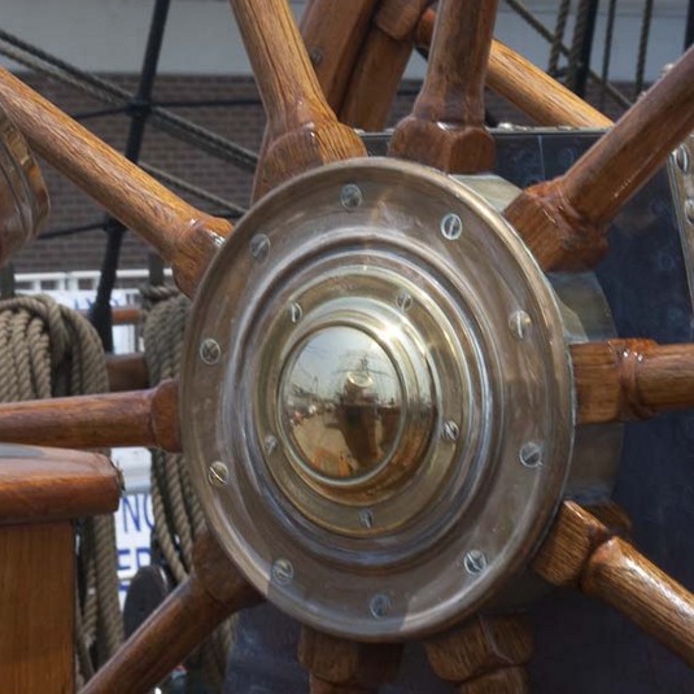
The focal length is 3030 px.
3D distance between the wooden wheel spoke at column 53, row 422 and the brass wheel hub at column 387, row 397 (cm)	40
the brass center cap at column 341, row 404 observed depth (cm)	207
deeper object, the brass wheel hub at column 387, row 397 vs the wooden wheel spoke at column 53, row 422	wooden wheel spoke
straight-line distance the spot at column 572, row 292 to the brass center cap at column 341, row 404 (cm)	17
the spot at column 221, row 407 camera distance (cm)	219
